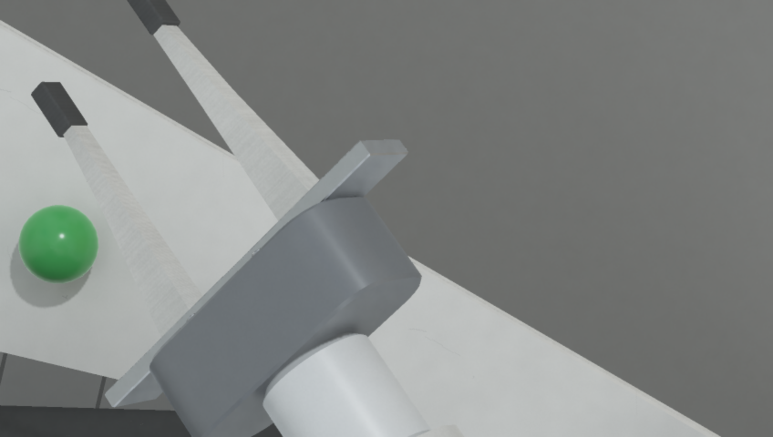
Comparing how far the ball at (58, 244) and the spot at pixel (254, 39) are from the camera, the farther is the spot at pixel (254, 39).
The distance between the lens and the spot at pixel (397, 275) is 60.2 cm.
A straight line from the spot at pixel (273, 336) to the ball at (58, 244) would be 37.7 cm long.
Comparing how far the spot at pixel (625, 375) and the spot at pixel (136, 413) are from the camera, the farther is the spot at pixel (625, 375).
